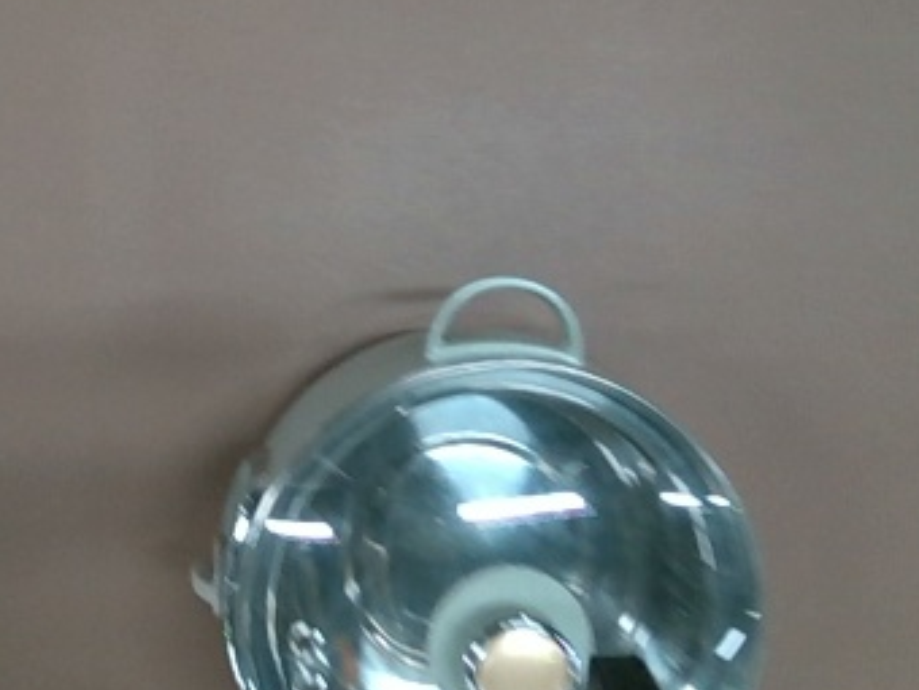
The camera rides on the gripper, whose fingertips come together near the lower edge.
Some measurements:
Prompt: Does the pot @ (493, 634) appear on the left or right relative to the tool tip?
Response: Right.

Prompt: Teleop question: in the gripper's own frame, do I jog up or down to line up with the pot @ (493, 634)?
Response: Down.

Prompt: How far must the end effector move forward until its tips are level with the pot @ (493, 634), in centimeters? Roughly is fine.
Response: About 26 cm.

